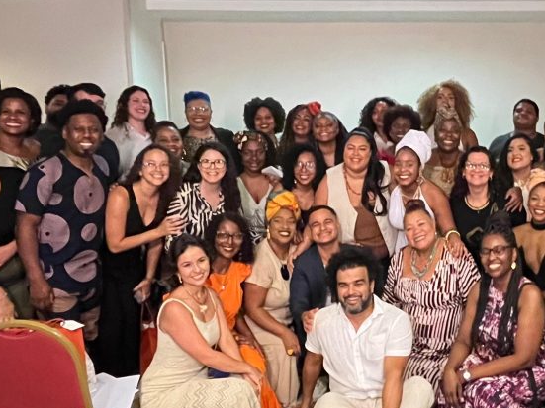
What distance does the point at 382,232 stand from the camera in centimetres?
369

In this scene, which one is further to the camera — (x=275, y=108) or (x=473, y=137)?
(x=275, y=108)

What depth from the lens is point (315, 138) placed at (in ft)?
14.3

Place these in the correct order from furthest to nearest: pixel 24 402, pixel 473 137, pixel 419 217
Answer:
pixel 473 137, pixel 419 217, pixel 24 402

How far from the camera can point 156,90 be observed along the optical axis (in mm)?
6476

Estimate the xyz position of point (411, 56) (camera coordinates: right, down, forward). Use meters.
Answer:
(1.47, -1.55, 6.75)

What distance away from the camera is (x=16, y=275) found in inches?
126

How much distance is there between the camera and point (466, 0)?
5.81 m

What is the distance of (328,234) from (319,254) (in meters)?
0.14

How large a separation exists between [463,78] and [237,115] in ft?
7.90

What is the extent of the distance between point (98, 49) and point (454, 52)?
11.3 ft

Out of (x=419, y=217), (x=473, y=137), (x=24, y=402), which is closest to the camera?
(x=24, y=402)

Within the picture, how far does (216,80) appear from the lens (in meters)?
6.91

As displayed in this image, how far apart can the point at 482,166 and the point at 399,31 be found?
148 inches

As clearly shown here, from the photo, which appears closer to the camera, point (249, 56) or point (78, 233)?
point (78, 233)

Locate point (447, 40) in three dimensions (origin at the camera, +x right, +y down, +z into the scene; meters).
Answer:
(1.84, -1.72, 6.66)

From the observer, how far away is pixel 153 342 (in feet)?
11.7

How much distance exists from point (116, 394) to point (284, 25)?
481 cm

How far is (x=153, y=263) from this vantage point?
3527 millimetres

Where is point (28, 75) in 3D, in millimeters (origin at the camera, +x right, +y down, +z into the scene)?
(-1981, -1057, 5850)

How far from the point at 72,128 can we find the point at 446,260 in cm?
192

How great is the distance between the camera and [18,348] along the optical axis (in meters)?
2.47

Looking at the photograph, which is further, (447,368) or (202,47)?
(202,47)
